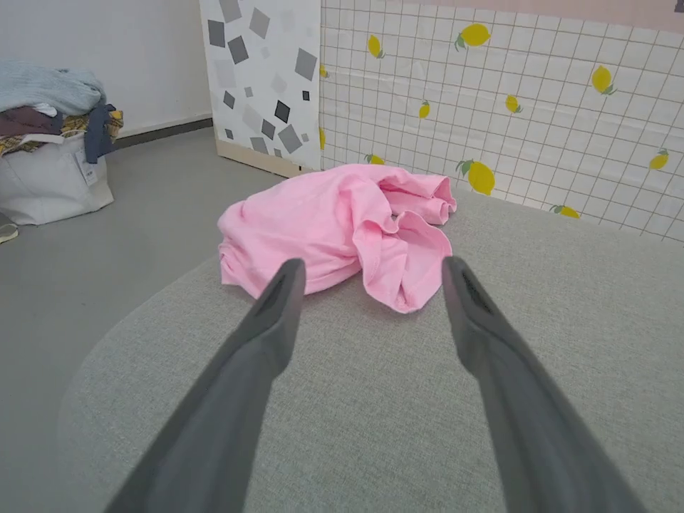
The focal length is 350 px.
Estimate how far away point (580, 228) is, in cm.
43.7
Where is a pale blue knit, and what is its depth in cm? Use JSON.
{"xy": [13, 86], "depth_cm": 86.4}
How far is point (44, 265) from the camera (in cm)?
90.2
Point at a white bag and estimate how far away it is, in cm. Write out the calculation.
Location: (41, 189)
Edges: (33, 152), (52, 221)
Apparent span = sqrt((52 - 33)^2 + (221 - 152)^2) = 72 px
Actual span ≈ 21.2 cm
Depth = focal length * actual span / apparent span = 350 * 21.2 / 72 = 103.1 cm
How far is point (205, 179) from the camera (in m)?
1.361
